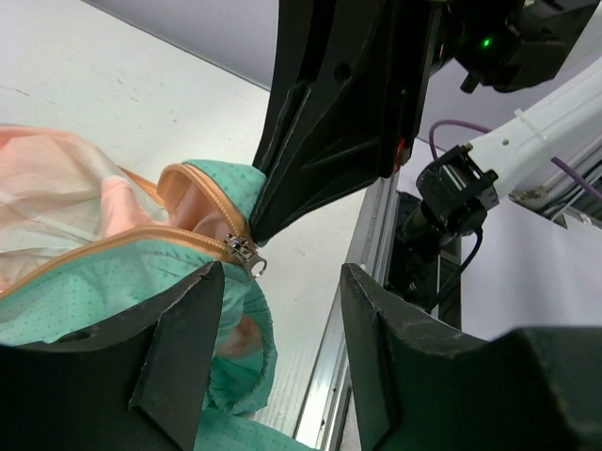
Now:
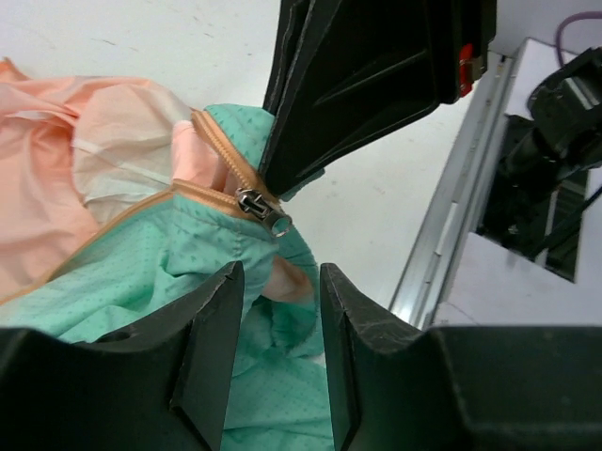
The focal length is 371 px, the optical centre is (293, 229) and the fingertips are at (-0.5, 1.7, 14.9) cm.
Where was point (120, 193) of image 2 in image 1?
[38, 246]
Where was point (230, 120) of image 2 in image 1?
[223, 174]
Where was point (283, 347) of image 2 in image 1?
[223, 404]
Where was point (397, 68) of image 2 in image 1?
[358, 149]
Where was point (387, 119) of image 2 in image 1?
[340, 187]
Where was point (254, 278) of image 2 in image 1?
[228, 320]
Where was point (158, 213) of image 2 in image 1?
[90, 265]
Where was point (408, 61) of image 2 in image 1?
[366, 145]
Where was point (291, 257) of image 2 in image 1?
[246, 303]
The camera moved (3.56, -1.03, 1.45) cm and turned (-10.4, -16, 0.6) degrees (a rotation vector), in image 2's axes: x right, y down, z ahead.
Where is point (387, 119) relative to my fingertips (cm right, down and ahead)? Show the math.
Same point in image 1: (340, 187)
Lens distortion: small
Without the rotation = (340, 187) rotated by (10.4, 16, -0.6) degrees = (456, 109)
Parallax in x = 456 - 387 = 69 px
Pixels from centre = 456 - 293 = 163 px
Depth = (focal length × move right - pixels from centre × move ahead) / parallax = (371 × 3.56 - 163 × 1.45) / 69 = (1320.76 - 236.35) / 69 = 1084.41 / 69 = 15.7 cm
Right of the camera = (x - centre x) × depth / focal length = (387 - 293) × 15.7 / 371 = 4.0 cm
Down from the camera = (y - centre y) × depth / focal length = (119 - 229) × 15.7 / 371 = -4.7 cm
Offset = (right, down, depth) - fingertips = (4.0, -4.7, 15.7) - (-0.5, 1.7, 14.9) = (4.5, -6.4, 0.8) cm
If I closed now, would that point be between the fingertips? no
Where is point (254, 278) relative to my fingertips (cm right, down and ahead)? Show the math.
Same point in image 1: (228, 320)
Lens distortion: small
Without the rotation = (228, 320) rotated by (10.4, 16, -0.6) degrees = (334, 250)
Parallax in x = 334 - 254 = 80 px
Pixels from centre = 334 - 293 = 41 px
Depth = (focal length × move right - pixels from centre × move ahead) / parallax = (371 × 3.56 - 41 × 1.45) / 80 = (1320.76 - 59.45) / 80 = 1261.31 / 80 = 15.8 cm
Right of the camera = (x - centre x) × depth / focal length = (254 - 293) × 15.8 / 371 = -1.7 cm
Down from the camera = (y - centre y) × depth / focal length = (278 - 229) × 15.8 / 371 = 2.1 cm
Offset = (right, down, depth) - fingertips = (-1.7, 2.1, 15.8) - (-0.5, 1.7, 14.9) = (-1.2, 0.4, 0.9) cm
If I closed now, would that point be between the fingertips? yes
